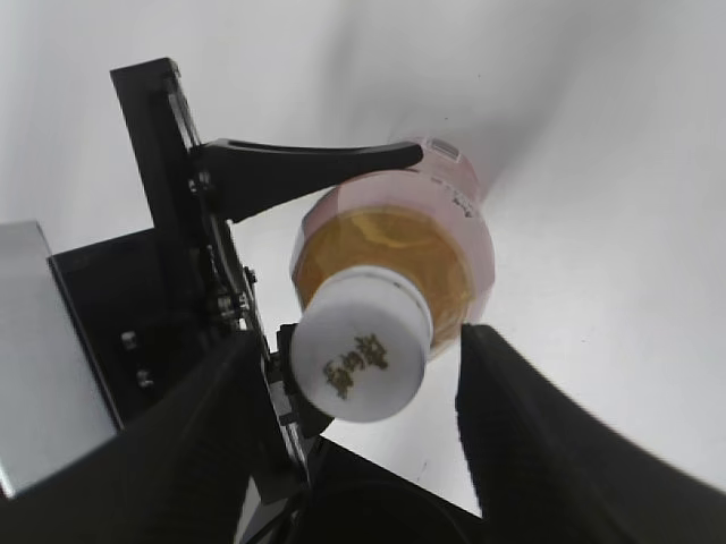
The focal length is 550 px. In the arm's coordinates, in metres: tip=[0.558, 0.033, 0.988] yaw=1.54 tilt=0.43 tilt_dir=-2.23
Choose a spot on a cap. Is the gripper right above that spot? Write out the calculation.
Cap: pixel (362, 353)
Spot straight below the gripper: (370, 356)
Offset right in the picture: about -0.002 m
Offset up in the picture: about 0.000 m
Picture right, in the arm's axes = (cos(yaw), sin(yaw)) = (cos(1.54), sin(1.54)) = (0.031, 1.000)
Picture up, in the arm's axes = (-sin(yaw), cos(yaw)) = (-1.000, 0.031)
Move = offset right * picture right + offset up * picture up = -0.002 * (0.031, 1.000) + 0.000 * (-1.000, 0.031) = (0.000, -0.002) m
Target = tip + move = (0.558, 0.033) + (0.000, -0.002) = (0.558, 0.031) m
Distance to move = sqrt(0.000^2 + (-0.002)^2) = 0.002 m
Lined up (within 0.02 m)? 0.002 < 0.02, so yes
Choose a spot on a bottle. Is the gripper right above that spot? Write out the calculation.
Bottle: pixel (454, 227)
Spot straight below the gripper: (370, 356)
Offset right in the picture: about 0.008 m
Offset up in the picture: about 0.022 m
Picture right, in the arm's axes = (cos(yaw), sin(yaw)) = (cos(1.54), sin(1.54)) = (0.031, 1.000)
Picture up, in the arm's axes = (-sin(yaw), cos(yaw)) = (-1.000, 0.031)
Move = offset right * picture right + offset up * picture up = 0.008 * (0.031, 1.000) + 0.022 * (-1.000, 0.031) = (-0.022, 0.009) m
Target = tip + move = (0.558, 0.033) + (-0.022, 0.009) = (0.536, 0.042) m
Distance to move = sqrt((-0.022)^2 + 0.009^2) = 0.024 m
Lined up (within 0.02 m)? 0.024 >= 0.02, so no
